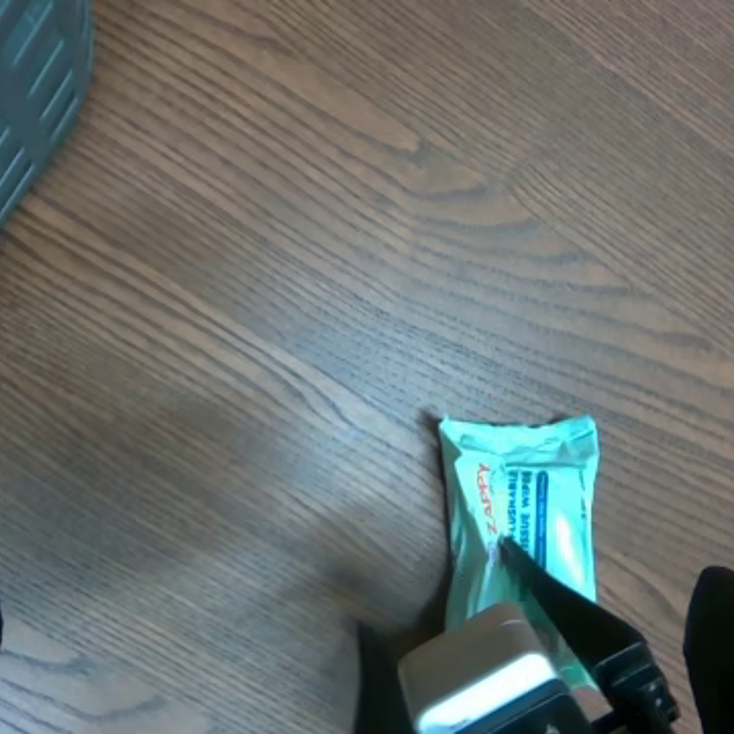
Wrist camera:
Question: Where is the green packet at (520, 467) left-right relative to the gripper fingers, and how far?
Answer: To line the gripper up with the green packet at (520, 467), it needs to move 86 mm right.

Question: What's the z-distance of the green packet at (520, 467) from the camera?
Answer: In this image, the depth of the green packet at (520, 467) is roughly 305 mm.

